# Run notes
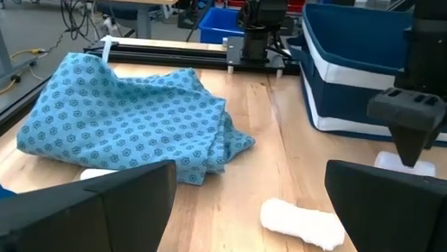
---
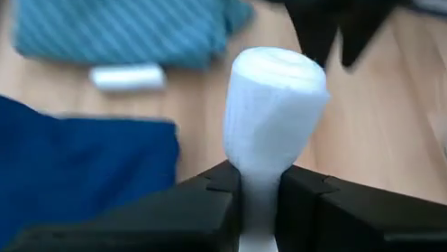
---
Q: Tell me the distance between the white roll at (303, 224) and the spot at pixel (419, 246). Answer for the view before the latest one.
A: 0.220 m
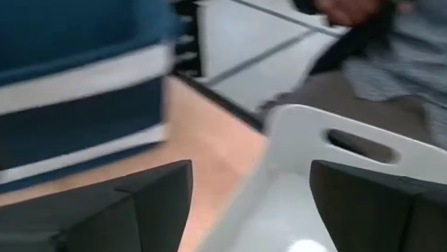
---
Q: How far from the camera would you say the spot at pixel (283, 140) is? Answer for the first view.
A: 0.426 m
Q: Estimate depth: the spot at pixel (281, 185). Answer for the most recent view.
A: 0.269 m
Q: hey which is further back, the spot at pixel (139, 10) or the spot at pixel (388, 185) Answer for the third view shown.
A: The spot at pixel (139, 10)
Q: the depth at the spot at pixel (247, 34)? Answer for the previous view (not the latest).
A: 0.369 m
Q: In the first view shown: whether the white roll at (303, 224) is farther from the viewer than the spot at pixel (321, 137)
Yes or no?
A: No
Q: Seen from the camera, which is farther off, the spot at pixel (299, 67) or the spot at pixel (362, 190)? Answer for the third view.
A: The spot at pixel (299, 67)
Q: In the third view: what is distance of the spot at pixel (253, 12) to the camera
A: 2.371 m
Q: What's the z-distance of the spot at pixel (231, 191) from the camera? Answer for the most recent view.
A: 0.267 m
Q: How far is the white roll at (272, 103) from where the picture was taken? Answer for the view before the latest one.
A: 0.076 m
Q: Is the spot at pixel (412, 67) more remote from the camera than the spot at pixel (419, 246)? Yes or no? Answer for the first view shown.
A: Yes
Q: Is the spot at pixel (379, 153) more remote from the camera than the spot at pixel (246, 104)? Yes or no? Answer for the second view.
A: Yes
